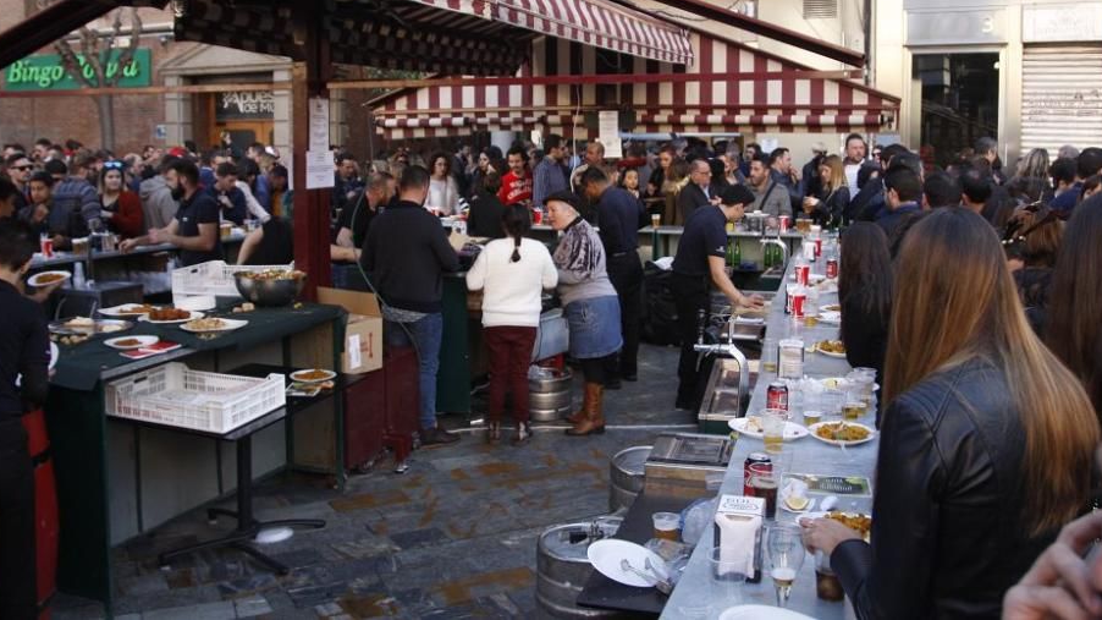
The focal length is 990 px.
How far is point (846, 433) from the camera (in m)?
4.121
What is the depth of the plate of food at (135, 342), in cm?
540.6
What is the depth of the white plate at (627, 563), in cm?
327.9
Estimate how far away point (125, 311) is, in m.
6.285
